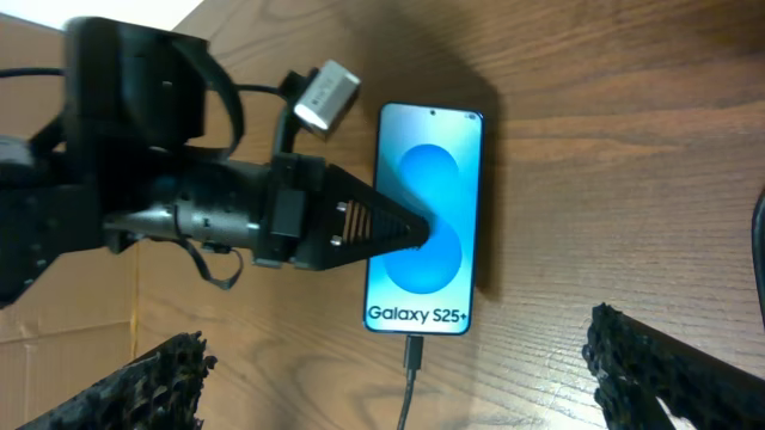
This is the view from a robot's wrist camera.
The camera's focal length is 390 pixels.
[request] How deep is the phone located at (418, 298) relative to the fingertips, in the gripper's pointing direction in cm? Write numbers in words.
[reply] fourteen centimetres
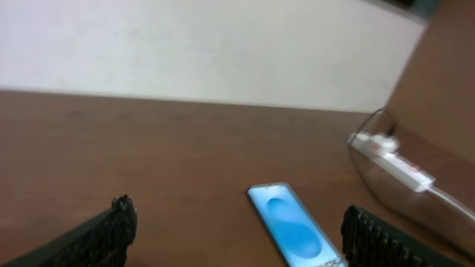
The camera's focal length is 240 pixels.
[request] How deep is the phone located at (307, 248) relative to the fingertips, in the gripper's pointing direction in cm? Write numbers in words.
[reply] fourteen centimetres
